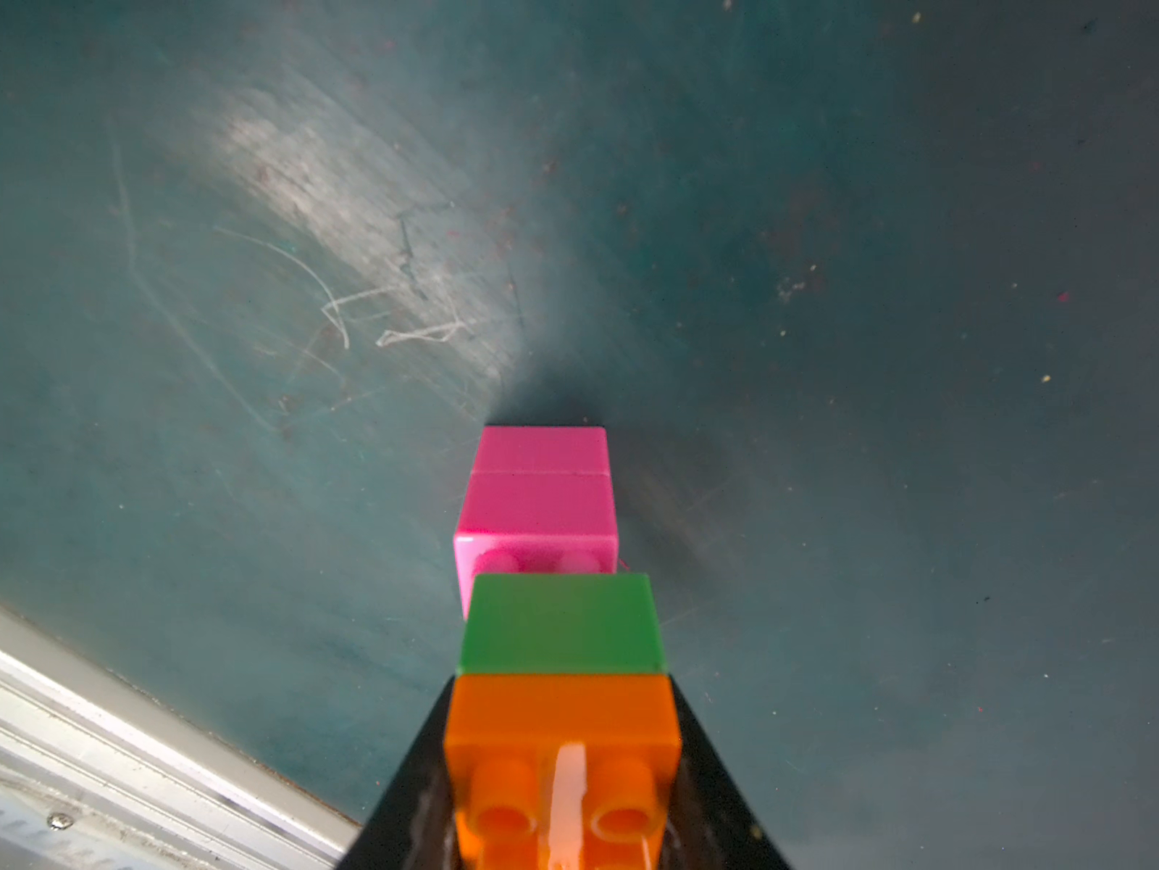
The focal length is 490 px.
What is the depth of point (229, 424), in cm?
12.9
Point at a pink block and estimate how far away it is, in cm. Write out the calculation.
Position in the image: (538, 523)
Opposite edges: (454, 547), (616, 527)
Span in pixels = √((616 − 454)² + (547 − 527)²) = 163 px
Physical span ≈ 3.2 cm
Distance from the camera = focal length × physical span / span in pixels = 490 × 3.2 / 163 = 9.6 cm
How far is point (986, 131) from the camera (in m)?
0.097
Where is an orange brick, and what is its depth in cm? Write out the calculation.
Position in the image: (524, 717)
Opposite edges: (449, 772), (674, 772)
Span in pixels = 674 − 449 = 225 px
Physical span ≈ 3.1 cm
Distance from the camera = focal length × physical span / span in pixels = 490 × 3.1 / 225 = 6.8 cm
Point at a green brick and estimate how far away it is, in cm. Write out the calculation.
Position in the image: (547, 623)
Opposite edges: (466, 624), (657, 623)
Span in pixels = √((657 − 466)² + (624 − 623)²) = 191 px
Physical span ≈ 3.1 cm
Distance from the camera = focal length × physical span / span in pixels = 490 × 3.1 / 191 = 8.0 cm
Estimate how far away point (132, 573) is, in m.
0.156
